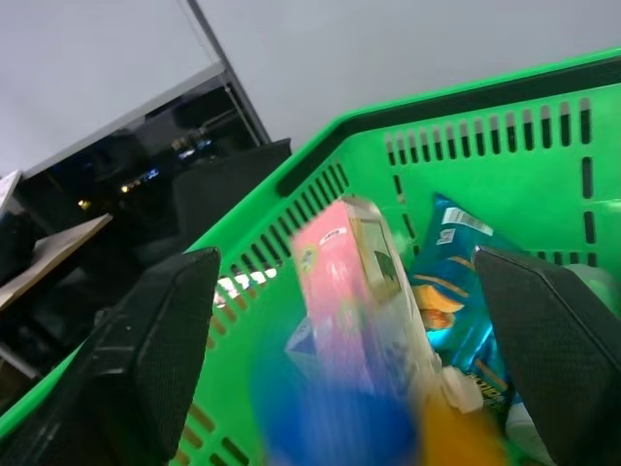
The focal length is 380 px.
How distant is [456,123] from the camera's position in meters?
0.319

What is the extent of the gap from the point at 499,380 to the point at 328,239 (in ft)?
0.443

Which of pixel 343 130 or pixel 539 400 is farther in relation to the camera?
pixel 343 130

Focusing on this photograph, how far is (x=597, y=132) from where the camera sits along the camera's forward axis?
0.263m

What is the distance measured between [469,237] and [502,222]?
1.79 inches

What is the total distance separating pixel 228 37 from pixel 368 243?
0.766m

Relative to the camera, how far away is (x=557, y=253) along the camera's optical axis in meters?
0.326

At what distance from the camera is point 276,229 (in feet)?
0.990

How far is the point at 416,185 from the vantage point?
36.8cm

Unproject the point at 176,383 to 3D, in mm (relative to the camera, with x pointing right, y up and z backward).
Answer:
(-26, -29, -74)

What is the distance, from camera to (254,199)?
11.38 inches

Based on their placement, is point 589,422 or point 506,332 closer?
point 589,422

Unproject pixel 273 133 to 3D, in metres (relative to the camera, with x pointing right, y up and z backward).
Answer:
(-0.092, 0.243, -0.927)

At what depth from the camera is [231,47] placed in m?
0.843

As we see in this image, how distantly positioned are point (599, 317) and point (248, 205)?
0.241 m

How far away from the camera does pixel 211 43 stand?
0.869 m

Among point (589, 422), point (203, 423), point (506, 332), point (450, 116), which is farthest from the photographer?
point (450, 116)

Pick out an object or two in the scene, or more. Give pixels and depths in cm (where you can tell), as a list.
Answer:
- green basket (457, 125): 31.9 cm
- falling orange-drink bottle (340, 416)
